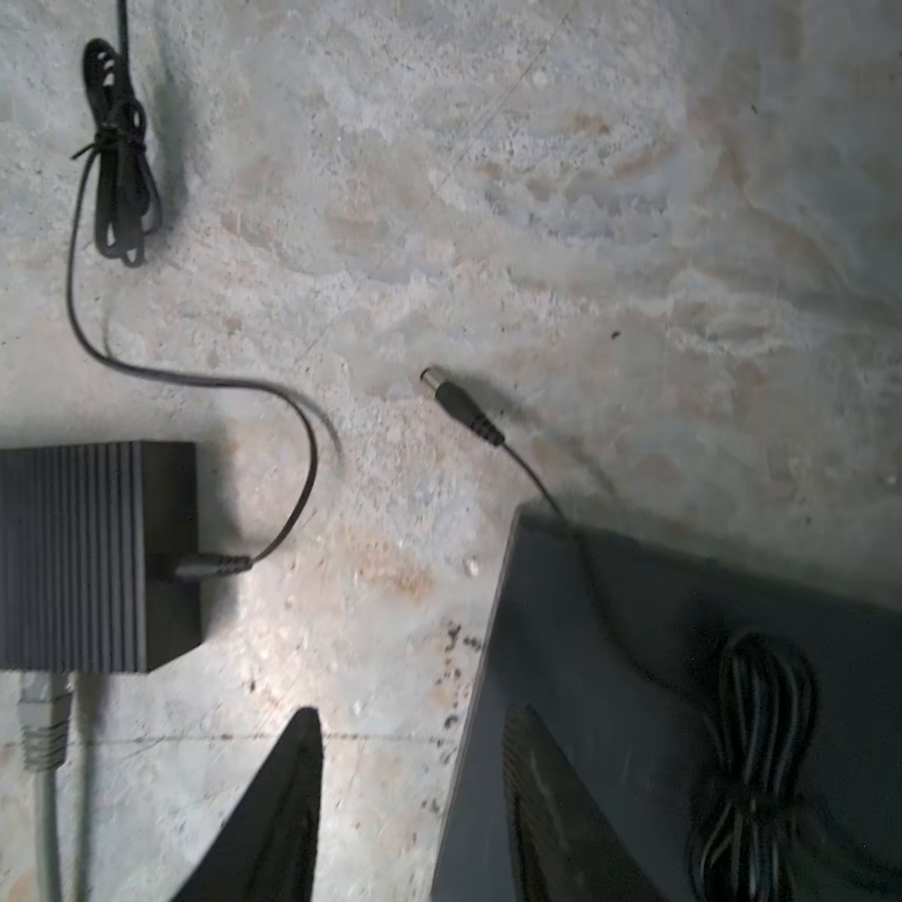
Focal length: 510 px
TCP move to the loose black barrel plug at pixel [458, 406] (L/R, U/D, F/B) (centimeters; use signs: + is right and down and forward) = [+1.7, -2.4, +8.9]
remaining stroke from the fingertips to the flat black switch box at pixel [840, 702] (centimeters) = 2.2
the flat black switch box at pixel [840, 702] lateral position vs fingertips (centimeters; positive means right) = +10.6
